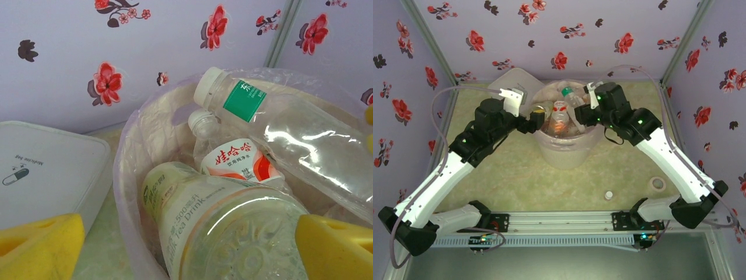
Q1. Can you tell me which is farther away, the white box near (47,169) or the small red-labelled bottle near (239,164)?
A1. The white box.

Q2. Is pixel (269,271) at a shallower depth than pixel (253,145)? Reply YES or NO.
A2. YES.

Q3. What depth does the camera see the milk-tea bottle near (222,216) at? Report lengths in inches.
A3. About 4.3 in.

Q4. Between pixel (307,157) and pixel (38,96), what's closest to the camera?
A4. Pixel (307,157).

